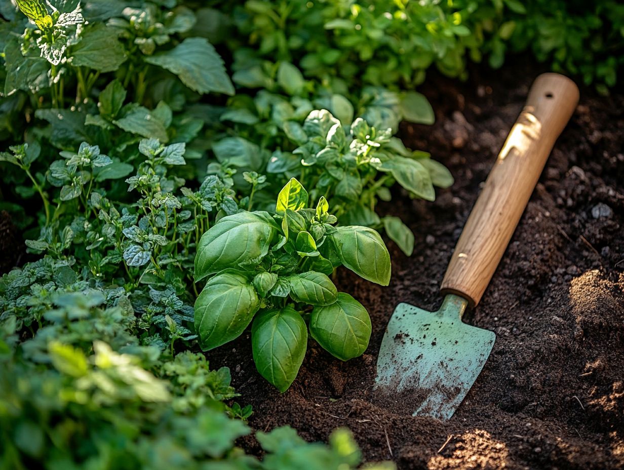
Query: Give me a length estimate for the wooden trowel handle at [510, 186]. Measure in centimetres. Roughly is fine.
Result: Probably 20 centimetres.
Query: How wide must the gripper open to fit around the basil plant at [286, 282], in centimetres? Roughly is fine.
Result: Something like 14 centimetres.
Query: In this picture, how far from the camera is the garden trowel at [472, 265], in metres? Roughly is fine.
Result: Estimated at 0.70 metres.
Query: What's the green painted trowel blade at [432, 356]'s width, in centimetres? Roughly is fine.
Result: That'd be about 9 centimetres.
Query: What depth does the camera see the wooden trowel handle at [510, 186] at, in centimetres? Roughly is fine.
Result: The camera is 74 centimetres from the wooden trowel handle at [510, 186].
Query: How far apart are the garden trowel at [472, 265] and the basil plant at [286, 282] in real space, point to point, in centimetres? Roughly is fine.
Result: Approximately 17 centimetres.
